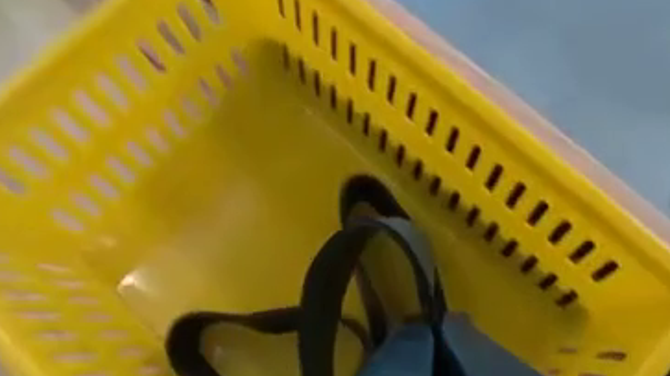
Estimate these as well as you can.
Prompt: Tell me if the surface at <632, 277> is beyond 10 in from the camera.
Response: Nope.

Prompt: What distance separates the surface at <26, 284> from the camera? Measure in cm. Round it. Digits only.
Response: 15

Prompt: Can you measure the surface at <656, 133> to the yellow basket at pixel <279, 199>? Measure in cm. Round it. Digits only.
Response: 106

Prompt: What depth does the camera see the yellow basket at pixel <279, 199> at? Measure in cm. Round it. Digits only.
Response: 19

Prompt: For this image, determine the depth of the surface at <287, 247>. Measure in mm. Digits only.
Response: 185

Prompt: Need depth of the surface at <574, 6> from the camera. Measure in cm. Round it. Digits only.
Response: 117

